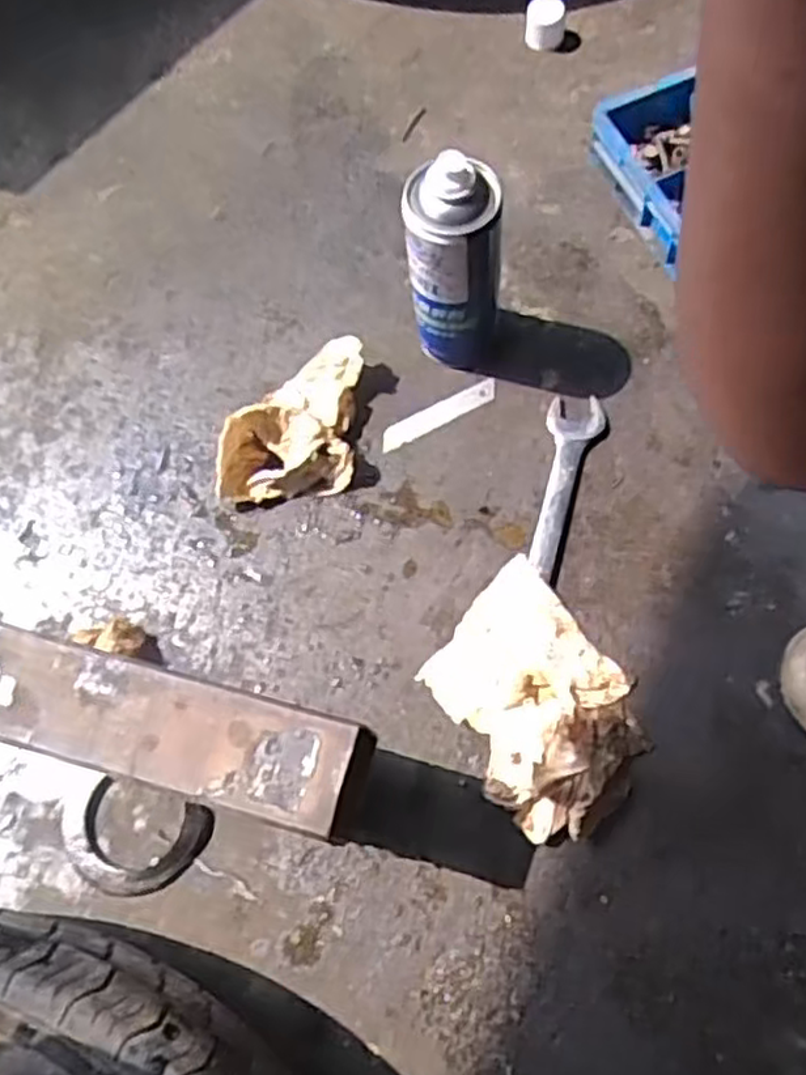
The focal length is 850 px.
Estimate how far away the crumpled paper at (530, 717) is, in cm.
55.9
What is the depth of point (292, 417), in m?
0.622
